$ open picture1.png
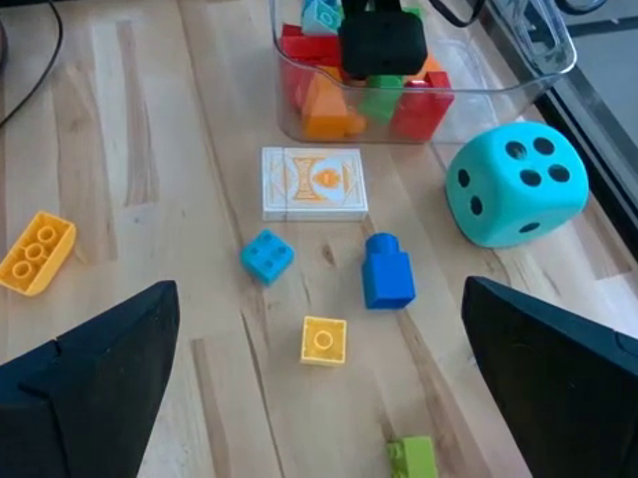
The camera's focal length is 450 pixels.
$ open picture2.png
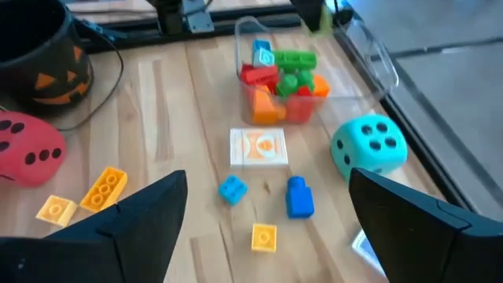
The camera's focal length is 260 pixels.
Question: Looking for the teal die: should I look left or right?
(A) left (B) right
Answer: B

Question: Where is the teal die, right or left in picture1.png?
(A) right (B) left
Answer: A

